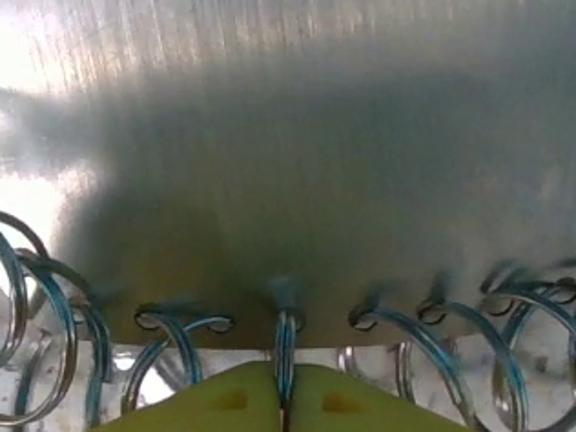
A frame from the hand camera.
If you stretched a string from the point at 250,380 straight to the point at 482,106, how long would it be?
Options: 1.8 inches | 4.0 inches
1.8 inches
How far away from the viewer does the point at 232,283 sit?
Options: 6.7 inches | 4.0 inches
4.0 inches
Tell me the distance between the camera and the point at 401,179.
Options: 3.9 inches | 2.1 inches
3.9 inches
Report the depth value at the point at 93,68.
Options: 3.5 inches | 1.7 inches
3.5 inches
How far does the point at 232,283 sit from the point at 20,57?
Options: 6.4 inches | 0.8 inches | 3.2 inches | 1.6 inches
1.6 inches
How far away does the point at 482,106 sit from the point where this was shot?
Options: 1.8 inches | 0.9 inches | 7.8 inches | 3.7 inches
3.7 inches
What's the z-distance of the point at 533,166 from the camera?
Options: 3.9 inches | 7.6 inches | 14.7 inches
3.9 inches
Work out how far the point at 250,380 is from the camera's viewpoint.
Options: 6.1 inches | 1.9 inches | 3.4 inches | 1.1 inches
3.4 inches
